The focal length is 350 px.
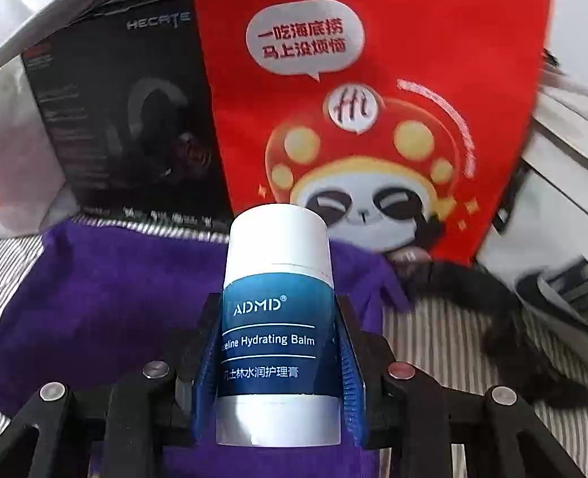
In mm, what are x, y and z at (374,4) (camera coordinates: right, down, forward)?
(49, -136, 166)

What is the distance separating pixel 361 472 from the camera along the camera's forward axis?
0.562ft

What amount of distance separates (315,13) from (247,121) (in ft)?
0.304

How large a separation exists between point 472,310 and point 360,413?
0.847 feet

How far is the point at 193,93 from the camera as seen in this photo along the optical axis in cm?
24.2

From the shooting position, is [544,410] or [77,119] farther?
[77,119]

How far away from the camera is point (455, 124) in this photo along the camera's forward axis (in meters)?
0.208

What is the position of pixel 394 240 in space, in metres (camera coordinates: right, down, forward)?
(0.085, 0.002, 0.287)

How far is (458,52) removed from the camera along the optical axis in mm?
175

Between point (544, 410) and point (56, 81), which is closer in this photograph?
point (544, 410)

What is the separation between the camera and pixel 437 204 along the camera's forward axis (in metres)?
0.256

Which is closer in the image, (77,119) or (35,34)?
(35,34)

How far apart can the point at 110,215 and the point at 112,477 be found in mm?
381

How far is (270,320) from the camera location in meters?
0.090

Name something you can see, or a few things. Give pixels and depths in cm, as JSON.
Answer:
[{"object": "purple towel", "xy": [102, 301], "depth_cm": 29.4}, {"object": "red panda bag", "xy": [374, 85], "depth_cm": 20.4}]

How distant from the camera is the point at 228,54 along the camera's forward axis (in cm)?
20.2

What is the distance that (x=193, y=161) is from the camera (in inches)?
11.48

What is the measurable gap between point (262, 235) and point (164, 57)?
200mm
